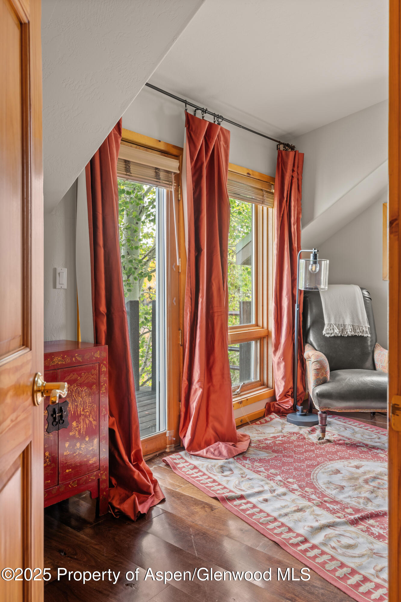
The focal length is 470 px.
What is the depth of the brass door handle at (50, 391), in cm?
105.5
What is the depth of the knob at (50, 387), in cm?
105.5
